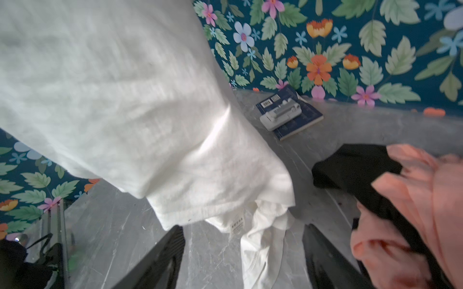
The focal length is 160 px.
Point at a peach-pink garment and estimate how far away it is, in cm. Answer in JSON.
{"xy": [398, 269], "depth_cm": 17.4}
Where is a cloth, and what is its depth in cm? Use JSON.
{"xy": [116, 92], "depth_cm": 9.8}
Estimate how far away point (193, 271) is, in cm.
29.9
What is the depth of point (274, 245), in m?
0.284
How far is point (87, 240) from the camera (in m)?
0.436
